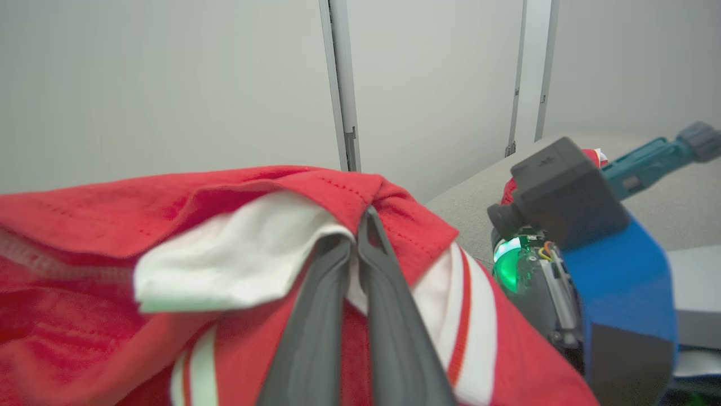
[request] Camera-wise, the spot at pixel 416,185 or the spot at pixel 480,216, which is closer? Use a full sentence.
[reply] Checking the spot at pixel 416,185 against the spot at pixel 480,216, the one with less depth is the spot at pixel 480,216.
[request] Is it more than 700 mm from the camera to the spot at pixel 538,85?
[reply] Yes.
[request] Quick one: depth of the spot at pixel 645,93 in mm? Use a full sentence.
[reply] Relative to the camera, the spot at pixel 645,93 sits at a depth of 949 mm.
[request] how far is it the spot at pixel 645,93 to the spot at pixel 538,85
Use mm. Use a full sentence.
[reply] The distance separating the spot at pixel 645,93 and the spot at pixel 538,85 is roughly 390 mm.
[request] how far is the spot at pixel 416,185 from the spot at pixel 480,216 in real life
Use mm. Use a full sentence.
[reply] The spot at pixel 480,216 and the spot at pixel 416,185 are 471 mm apart.
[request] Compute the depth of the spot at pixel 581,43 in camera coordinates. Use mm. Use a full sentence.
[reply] In this image, the depth of the spot at pixel 581,43 is roughly 1068 mm.
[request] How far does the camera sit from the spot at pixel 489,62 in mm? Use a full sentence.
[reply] The camera sees the spot at pixel 489,62 at a depth of 1076 mm.
